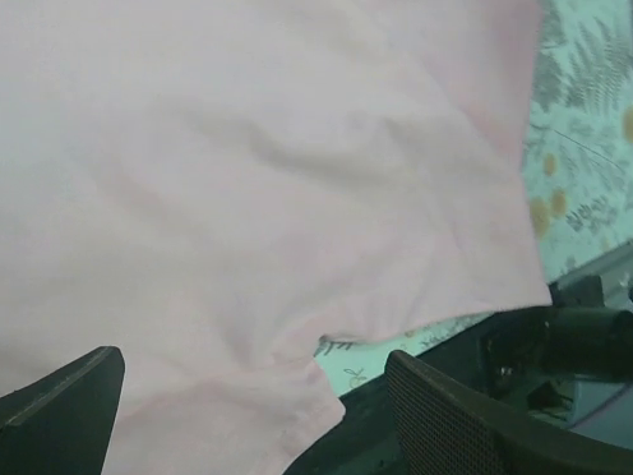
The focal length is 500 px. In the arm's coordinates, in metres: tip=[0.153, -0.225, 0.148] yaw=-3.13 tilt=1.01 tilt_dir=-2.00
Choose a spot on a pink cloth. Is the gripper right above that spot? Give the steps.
Pink cloth: pixel (203, 181)
Going straight down, the gripper lands at: (112, 335)
Offset right in the image ≈ 0.050 m
Offset up in the image ≈ 0.084 m
Image right, in the arm's axes = (cos(yaw), sin(yaw)) = (cos(-3.13), sin(-3.13)) = (-1.000, -0.012)
Image up, in the arm's axes = (-sin(yaw), cos(yaw)) = (0.012, -1.000)
Move = offset right × image right + offset up × image up = 0.050 × (-1.000, -0.012) + 0.084 × (0.012, -1.000) = (-0.049, -0.085) m
New position = tip + move = (0.153, -0.225) + (-0.049, -0.085) = (0.104, -0.310) m
Distance to move = √((-0.049)² + (-0.085)²) = 0.098 m
Lined up (within 0.02 m)? 0.098 ≥ 0.02, so no
